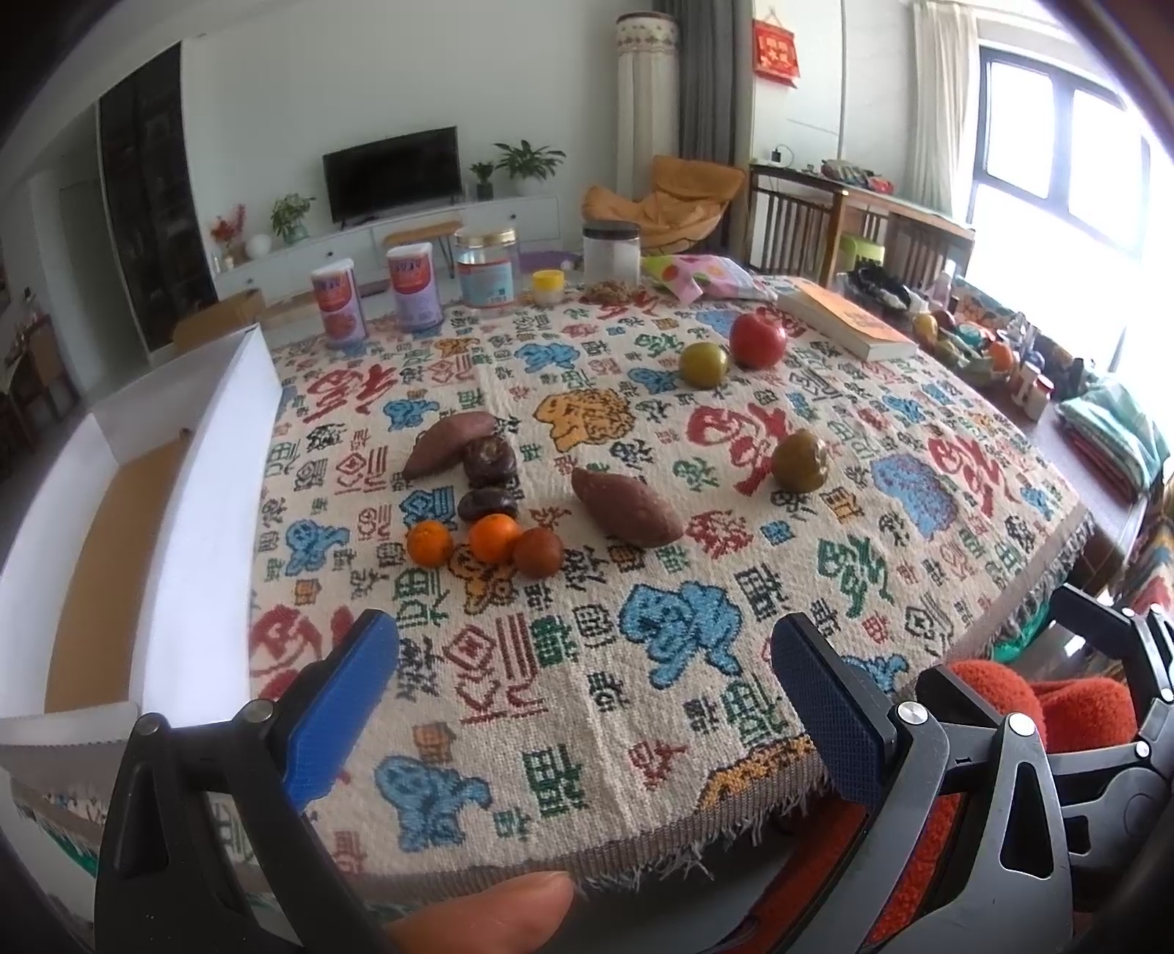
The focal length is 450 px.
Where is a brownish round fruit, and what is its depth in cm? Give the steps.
Location: (540, 548)
Edges: (538, 527), (538, 578)
Apparent span = 578 − 527 = 51 px
Physical span ≈ 3.2 cm
Depth = focal length × physical span ÷ apparent span = 450 × 3.2 ÷ 51 = 28.2 cm
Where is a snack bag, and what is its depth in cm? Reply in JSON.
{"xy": [690, 276], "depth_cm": 61.1}
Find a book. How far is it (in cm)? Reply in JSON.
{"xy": [829, 312], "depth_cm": 56.4}
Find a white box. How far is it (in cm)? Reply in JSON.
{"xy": [202, 395], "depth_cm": 40.0}
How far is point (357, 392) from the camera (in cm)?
47.1
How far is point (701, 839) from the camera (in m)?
0.174
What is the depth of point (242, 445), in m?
0.327
